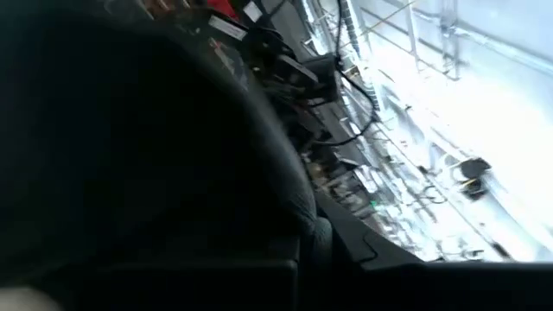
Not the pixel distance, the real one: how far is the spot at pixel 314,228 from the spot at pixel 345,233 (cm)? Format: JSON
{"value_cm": 1.0}
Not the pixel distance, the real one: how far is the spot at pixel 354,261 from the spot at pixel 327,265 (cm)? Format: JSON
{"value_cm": 1.8}
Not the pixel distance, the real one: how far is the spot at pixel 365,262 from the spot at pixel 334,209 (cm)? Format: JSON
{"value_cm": 3.1}
